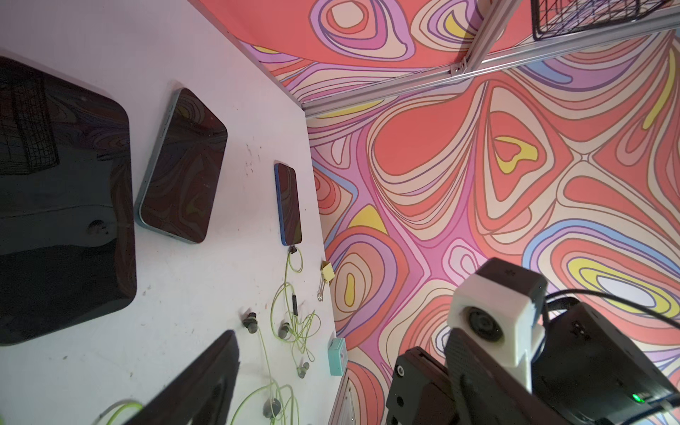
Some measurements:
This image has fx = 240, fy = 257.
Question: fingertips—the phone at pixel (178, 191) distance in centimeters? Roughly is fine. Reply in plain English.
Answer: 22 cm.

